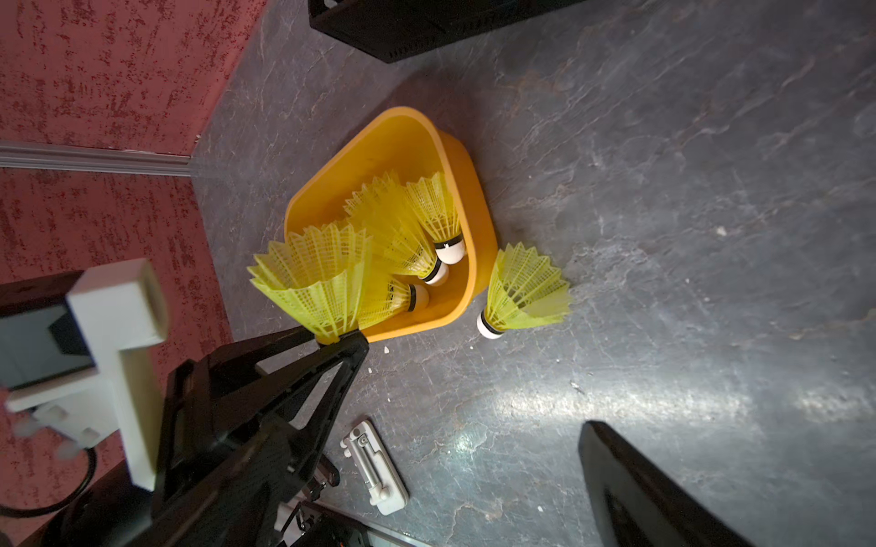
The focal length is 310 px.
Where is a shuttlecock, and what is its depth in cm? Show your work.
Location: (527, 293)
Opposite edges: (489, 286), (570, 310)
Apparent size = sqrt((570 - 489)^2 + (310 - 286)^2) = 84 px
True size: about 6.6 cm
Depth = focal length * true size / apparent size = 310 * 6.6 / 84 = 24.4 cm
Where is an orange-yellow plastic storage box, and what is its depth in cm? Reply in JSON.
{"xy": [399, 143], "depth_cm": 27.9}
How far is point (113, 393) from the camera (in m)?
0.12
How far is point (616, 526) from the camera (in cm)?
7.8
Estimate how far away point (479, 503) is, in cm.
32.9
